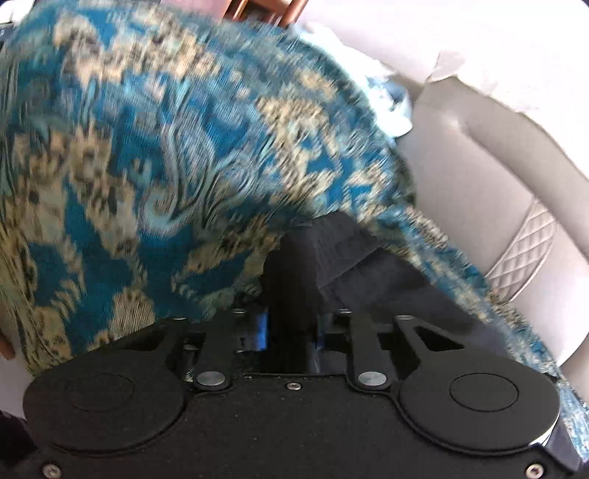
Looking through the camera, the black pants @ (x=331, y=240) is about 19.4 centimetres away.
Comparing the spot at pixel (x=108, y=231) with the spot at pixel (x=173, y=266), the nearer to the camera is the spot at pixel (x=108, y=231).
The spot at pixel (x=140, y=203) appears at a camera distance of 11.9 centimetres.
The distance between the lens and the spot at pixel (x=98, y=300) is 9.3 centimetres.
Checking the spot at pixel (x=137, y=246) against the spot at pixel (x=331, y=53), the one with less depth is the spot at pixel (x=137, y=246).
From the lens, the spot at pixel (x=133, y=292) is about 11.2 centimetres away.
